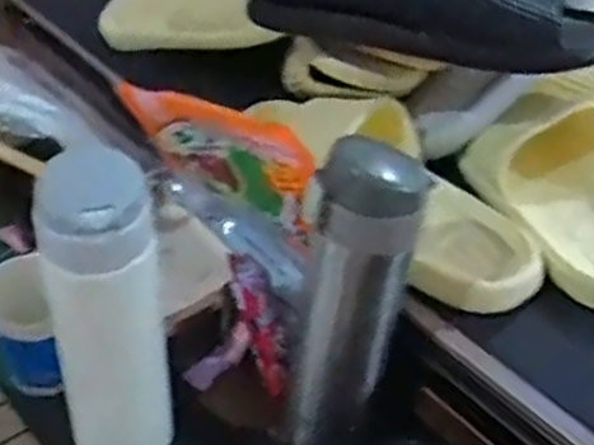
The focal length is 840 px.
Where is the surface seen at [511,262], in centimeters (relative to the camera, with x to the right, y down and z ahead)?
(14.3, 2.6, 56.8)

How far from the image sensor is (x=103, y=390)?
51.9 centimetres

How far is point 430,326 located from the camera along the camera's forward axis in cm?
56.4

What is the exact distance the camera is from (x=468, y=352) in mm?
546

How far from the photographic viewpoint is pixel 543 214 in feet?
2.010

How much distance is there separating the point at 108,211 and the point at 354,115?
257 millimetres

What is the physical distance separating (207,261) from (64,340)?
19.2 centimetres

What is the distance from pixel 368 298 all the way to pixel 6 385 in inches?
11.21

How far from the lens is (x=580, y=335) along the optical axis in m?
0.548

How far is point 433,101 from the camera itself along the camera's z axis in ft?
2.240

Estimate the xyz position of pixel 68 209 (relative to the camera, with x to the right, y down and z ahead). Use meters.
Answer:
(-0.118, -0.007, 0.434)

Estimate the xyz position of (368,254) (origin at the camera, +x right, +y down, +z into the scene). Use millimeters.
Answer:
(41, 18, 489)

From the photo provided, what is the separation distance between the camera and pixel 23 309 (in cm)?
56.8

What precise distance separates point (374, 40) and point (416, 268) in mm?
174

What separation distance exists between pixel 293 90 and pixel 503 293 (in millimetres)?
293

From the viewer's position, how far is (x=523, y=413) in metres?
0.520

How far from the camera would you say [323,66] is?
65.0 centimetres
